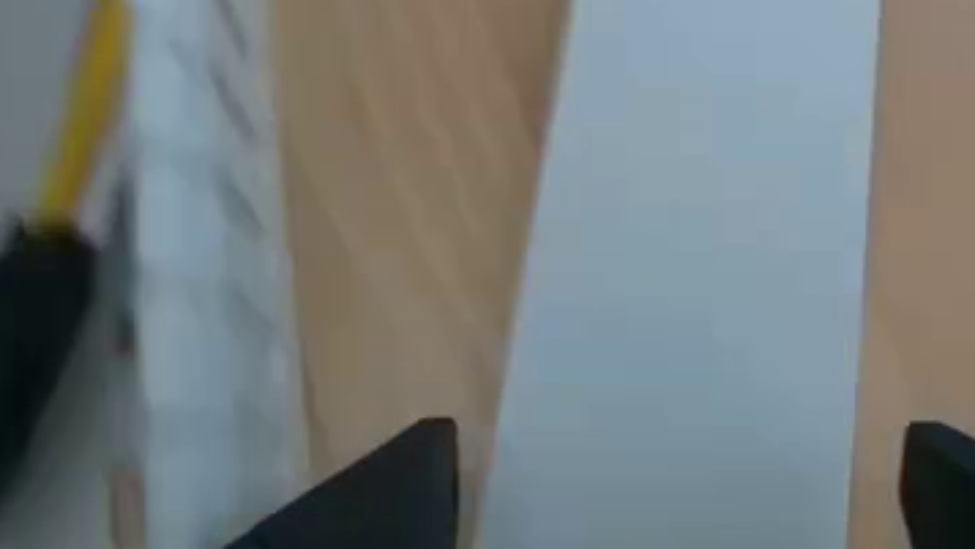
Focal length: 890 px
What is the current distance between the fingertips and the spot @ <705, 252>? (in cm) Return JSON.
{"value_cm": 4.8}
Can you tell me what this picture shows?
A blurry close-up shows two dark gripper fingertips over a light brown, wood-like surface with a flat pale piece on it, and a whitish strip and a yellow-and-black object off to the left.
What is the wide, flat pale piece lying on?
It is lying on a light brown surface that looks like wood.
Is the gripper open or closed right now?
The gripper is open, with a wide gap between its two dark fingers.
